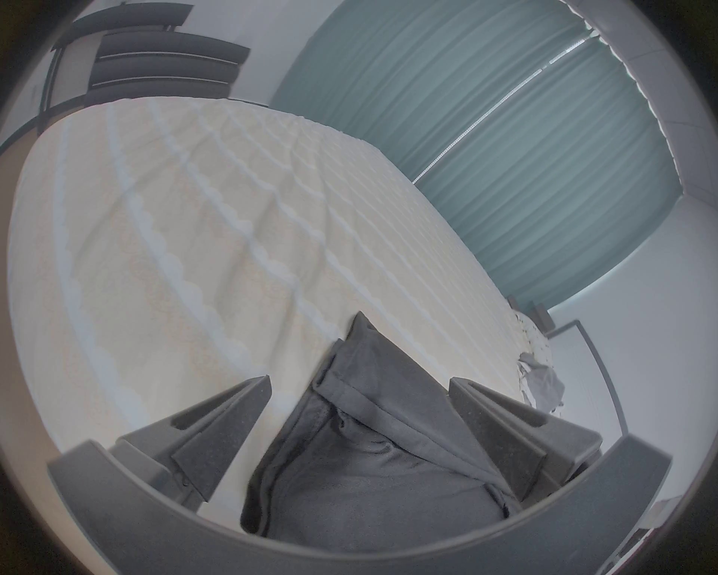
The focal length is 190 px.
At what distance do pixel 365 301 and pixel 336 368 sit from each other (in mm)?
105

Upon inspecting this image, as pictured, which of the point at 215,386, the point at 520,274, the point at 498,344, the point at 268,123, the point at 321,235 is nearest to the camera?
the point at 215,386

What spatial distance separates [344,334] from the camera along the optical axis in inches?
7.40

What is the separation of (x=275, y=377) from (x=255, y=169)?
262 millimetres

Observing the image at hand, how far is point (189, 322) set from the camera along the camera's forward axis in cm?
10.3

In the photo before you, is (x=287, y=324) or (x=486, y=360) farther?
(x=486, y=360)

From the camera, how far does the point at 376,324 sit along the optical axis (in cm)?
22.3

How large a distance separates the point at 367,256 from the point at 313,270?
107 millimetres

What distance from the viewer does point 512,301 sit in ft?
4.945

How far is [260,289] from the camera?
15.2 centimetres

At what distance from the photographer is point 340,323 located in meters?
0.192

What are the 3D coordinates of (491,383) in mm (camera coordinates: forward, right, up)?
(351, 294, -212)

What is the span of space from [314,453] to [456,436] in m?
0.179

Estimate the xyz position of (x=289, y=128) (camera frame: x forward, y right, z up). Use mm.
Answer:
(386, -172, 399)

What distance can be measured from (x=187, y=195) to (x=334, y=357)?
0.680 feet

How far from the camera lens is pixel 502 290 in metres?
1.526

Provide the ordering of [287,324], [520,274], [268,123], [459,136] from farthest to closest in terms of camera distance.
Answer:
1. [520,274]
2. [459,136]
3. [268,123]
4. [287,324]

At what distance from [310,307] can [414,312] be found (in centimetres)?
17.5

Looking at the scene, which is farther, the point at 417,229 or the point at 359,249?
the point at 417,229

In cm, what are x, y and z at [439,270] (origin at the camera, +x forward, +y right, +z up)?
(48.5, 21.3, 4.6)

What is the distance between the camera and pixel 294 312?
164mm

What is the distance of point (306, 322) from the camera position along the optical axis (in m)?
0.167

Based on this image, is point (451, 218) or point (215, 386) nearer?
point (215, 386)
